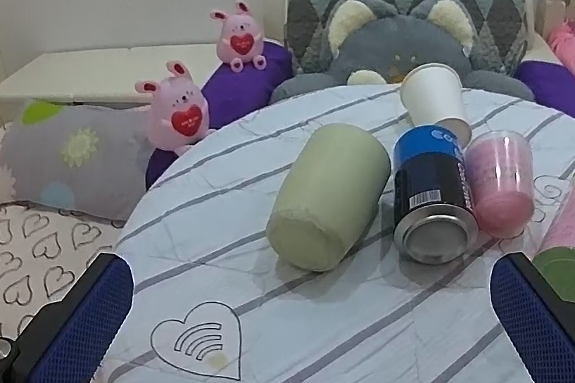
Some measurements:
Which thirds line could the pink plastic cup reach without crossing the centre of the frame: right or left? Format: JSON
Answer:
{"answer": "right"}
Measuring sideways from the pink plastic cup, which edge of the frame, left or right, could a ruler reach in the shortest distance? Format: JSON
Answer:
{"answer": "right"}
